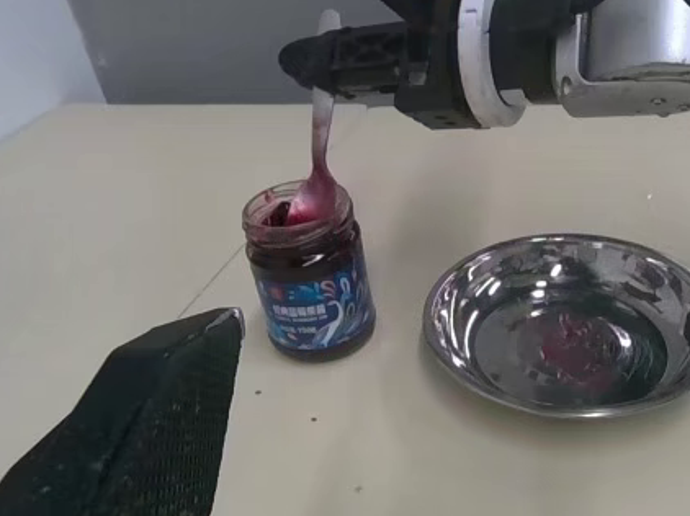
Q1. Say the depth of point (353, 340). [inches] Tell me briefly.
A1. 13 inches.

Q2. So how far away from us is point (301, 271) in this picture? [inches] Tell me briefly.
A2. The camera is 12 inches from point (301, 271).

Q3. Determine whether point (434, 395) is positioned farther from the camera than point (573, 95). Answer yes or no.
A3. yes

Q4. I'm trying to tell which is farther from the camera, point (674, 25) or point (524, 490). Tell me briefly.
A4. Point (524, 490) is deeper.

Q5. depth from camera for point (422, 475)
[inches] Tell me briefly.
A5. Point (422, 475) sits about 11 inches away.

